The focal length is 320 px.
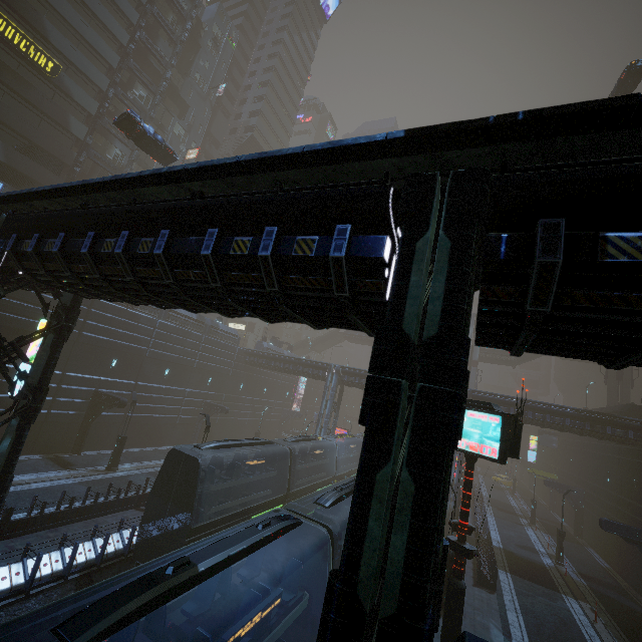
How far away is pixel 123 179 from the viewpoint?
22.4ft

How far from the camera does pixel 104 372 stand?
2672 centimetres

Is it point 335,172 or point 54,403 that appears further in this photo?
point 54,403

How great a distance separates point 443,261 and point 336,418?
35.4 m

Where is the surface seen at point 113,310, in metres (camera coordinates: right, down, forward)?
(-17.18, -0.87, 26.62)

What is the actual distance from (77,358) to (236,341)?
18.2 m

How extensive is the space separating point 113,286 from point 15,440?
306 inches

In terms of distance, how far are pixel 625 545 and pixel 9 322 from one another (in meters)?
47.8

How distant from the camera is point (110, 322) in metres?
26.5

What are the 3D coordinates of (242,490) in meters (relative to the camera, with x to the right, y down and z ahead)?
(-4.98, 10.70, 20.31)

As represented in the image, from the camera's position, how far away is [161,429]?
106 ft

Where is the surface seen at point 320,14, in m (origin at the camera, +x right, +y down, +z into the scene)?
(-0.10, -61.70, 64.62)

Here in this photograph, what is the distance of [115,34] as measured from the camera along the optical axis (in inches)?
1310

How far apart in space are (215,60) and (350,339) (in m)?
50.8

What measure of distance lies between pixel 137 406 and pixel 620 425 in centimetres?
4066

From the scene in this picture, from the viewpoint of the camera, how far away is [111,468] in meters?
23.0

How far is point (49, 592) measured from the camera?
11.4m

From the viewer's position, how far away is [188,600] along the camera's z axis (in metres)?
7.57

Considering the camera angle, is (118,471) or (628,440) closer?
(118,471)

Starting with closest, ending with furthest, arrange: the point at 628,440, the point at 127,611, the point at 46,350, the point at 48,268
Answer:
1. the point at 127,611
2. the point at 48,268
3. the point at 46,350
4. the point at 628,440

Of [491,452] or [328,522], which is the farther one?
[328,522]

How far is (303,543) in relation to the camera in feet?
32.6

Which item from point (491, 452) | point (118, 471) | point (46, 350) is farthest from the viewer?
point (118, 471)
